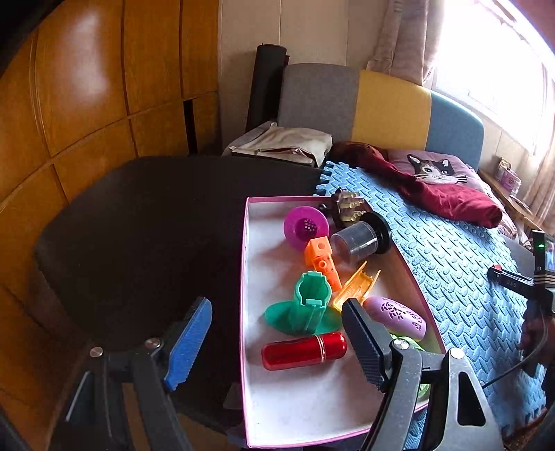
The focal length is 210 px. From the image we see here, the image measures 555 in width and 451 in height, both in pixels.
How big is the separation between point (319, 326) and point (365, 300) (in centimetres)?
5.3

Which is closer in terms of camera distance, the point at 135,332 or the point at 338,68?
the point at 135,332

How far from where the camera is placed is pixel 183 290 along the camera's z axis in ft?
0.80

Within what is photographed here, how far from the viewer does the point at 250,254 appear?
264mm

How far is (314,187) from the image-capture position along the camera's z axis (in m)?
0.44

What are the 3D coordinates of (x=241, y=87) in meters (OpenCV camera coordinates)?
(-0.220, -1.016, 1.113)

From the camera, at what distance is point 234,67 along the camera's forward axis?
1.02 m

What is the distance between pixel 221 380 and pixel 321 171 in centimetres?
48.0

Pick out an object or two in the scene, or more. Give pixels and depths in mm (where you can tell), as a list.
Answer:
- black table [139, 226]: 341 mm
- red cylinder [304, 350]: 156 mm
- purple strainer [305, 226]: 265 mm
- green holder [305, 305]
- clear jar [357, 243]
- pink-rimmed box [245, 278]: 215 mm

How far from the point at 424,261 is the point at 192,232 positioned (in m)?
0.37

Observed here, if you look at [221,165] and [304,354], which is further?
[221,165]

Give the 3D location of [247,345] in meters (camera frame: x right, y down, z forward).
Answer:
(-0.026, 0.096, 0.181)

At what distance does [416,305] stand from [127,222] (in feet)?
1.61

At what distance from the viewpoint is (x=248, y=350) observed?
17.7cm

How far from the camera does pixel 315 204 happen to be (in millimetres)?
320

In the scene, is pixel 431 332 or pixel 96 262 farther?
pixel 96 262

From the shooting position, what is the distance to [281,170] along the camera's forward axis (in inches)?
19.32

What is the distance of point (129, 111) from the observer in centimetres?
59.8
